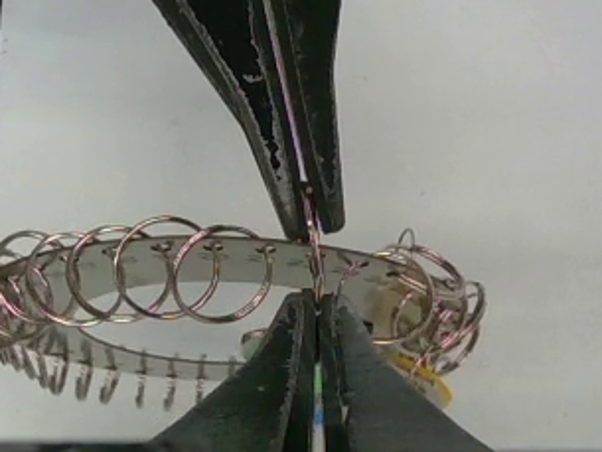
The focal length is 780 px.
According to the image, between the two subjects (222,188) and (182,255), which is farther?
(222,188)

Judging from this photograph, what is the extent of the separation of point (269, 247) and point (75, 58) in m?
0.31

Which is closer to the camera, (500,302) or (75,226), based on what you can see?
(75,226)

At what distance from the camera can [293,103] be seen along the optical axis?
0.509ft

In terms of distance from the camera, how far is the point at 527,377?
1.404ft

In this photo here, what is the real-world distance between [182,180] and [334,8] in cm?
29.1

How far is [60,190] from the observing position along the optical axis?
16.09 inches

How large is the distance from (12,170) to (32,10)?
0.10 m

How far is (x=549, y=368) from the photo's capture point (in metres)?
0.43

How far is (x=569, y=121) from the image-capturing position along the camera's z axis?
51.1 cm

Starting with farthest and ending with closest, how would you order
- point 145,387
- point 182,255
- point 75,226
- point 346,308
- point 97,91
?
point 97,91
point 75,226
point 145,387
point 182,255
point 346,308

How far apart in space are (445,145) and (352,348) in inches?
15.09

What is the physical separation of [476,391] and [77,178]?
243 millimetres

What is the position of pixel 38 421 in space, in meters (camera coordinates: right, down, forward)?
(-0.121, 0.090, 0.358)

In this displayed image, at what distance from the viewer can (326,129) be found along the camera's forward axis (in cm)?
16.0

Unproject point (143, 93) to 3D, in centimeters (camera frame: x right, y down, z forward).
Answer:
(-9.0, -7.6, 44.4)

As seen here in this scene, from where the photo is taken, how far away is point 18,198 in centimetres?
40.2

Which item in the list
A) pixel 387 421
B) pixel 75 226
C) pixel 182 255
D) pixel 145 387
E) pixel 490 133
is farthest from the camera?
pixel 490 133

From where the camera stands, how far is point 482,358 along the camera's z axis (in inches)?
16.81

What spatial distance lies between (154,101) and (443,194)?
0.18 m

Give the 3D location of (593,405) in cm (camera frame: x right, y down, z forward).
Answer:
(16.5, 10.2, 43.0)

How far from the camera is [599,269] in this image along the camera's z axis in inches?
18.45
